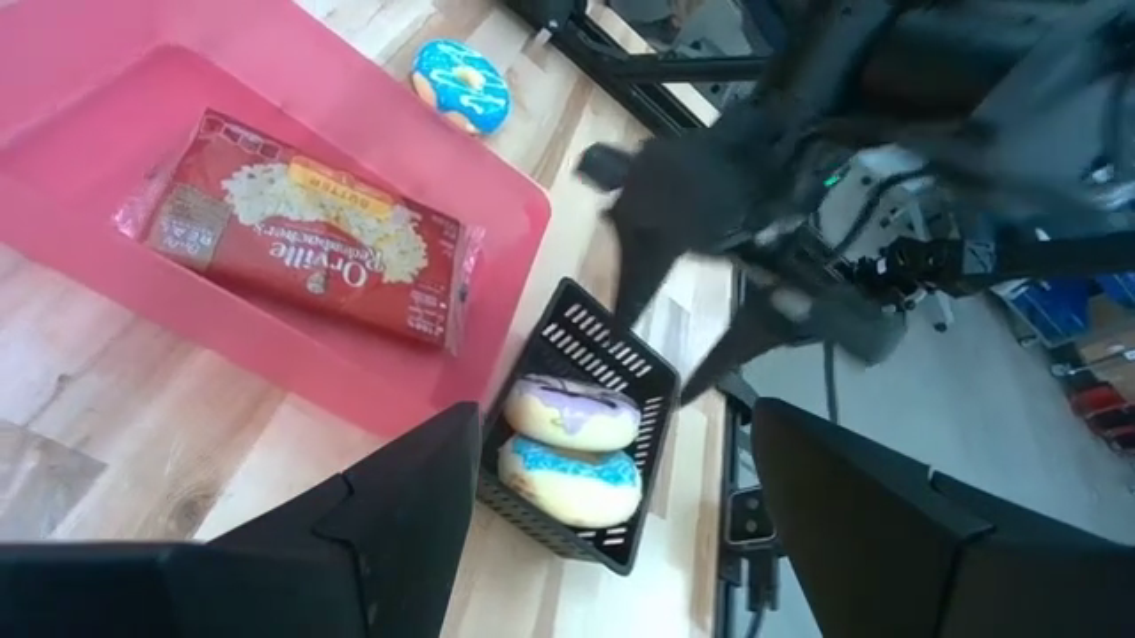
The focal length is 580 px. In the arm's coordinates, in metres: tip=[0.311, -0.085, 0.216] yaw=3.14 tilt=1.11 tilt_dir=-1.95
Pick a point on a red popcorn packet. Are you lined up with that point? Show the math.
Red popcorn packet: at (270, 220)
Going straight down, the gripper lands at: (291, 606)
Offset right in the image ≈ -0.069 m
Offset up in the image ≈ 0.182 m
Image right, in the arm's axes = (cos(yaw), sin(yaw)) = (cos(3.14), sin(3.14)) = (-1.000, 0.002)
Image up, in the arm's axes = (-sin(yaw), cos(yaw)) = (-0.002, -1.000)
Move = offset right · image right + offset up · image up = -0.069 · (-1.000, 0.002) + 0.182 · (-0.002, -1.000) = (0.069, -0.182) m
New position = tip + move = (0.311, -0.085) + (0.069, -0.182) = (0.380, -0.267) m
Length of the move = √(0.069² + (-0.182)²) = 0.195 m
Lined up (within 0.02 m)? 0.195 ≥ 0.02, so no
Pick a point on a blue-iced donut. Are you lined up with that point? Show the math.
Blue-iced donut: at (458, 80)
Going straight down, the gripper lands at: (291, 606)
Offset right in the image ≈ 0.009 m
Offset up in the image ≈ 0.375 m
Image right, in the arm's axes = (cos(yaw), sin(yaw)) = (cos(3.14), sin(3.14)) = (-1.000, 0.002)
Image up, in the arm's axes = (-sin(yaw), cos(yaw)) = (-0.002, -1.000)
Move = offset right · image right + offset up · image up = 0.009 · (-1.000, 0.002) + 0.375 · (-0.002, -1.000) = (-0.010, -0.375) m
New position = tip + move = (0.311, -0.085) + (-0.010, -0.375) = (0.301, -0.460) m
Length of the move = √((-0.010)² + (-0.375)²) = 0.375 m
Lined up (within 0.02 m)? 0.375 ≥ 0.02, so no
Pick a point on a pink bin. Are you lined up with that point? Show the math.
Pink bin: at (119, 64)
Going straight down, the gripper lands at: (291, 606)
Offset right in the image ≈ -0.167 m
Offset up in the image ≈ 0.250 m
Image right, in the arm's axes = (cos(yaw), sin(yaw)) = (cos(3.14), sin(3.14)) = (-1.000, 0.002)
Image up, in the arm's axes = (-sin(yaw), cos(yaw)) = (-0.002, -1.000)
Move = offset right · image right + offset up · image up = -0.167 · (-1.000, 0.002) + 0.250 · (-0.002, -1.000) = (0.167, -0.250) m
New position = tip + move = (0.311, -0.085) + (0.167, -0.250) = (0.478, -0.335) m
Length of the move = √(0.167² + (-0.250)²) = 0.301 m
Lined up (within 0.02 m)? 0.301 ≥ 0.02, so no
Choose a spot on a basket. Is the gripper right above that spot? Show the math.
Basket: at (577, 348)
Going straight down, the gripper lands at: (291, 606)
Offset right in the image ≈ 0.136 m
Offset up in the image ≈ 0.177 m
Image right, in the arm's axes = (cos(yaw), sin(yaw)) = (cos(3.14), sin(3.14)) = (-1.000, 0.002)
Image up, in the arm's axes = (-sin(yaw), cos(yaw)) = (-0.002, -1.000)
Move = offset right · image right + offset up · image up = 0.136 · (-1.000, 0.002) + 0.177 · (-0.002, -1.000) = (-0.136, -0.177) m
New position = tip + move = (0.311, -0.085) + (-0.136, -0.177) = (0.175, -0.262) m
Length of the move = √((-0.136)² + (-0.177)²) = 0.223 m
Lined up (within 0.02 m)? 0.223 ≥ 0.02, so no
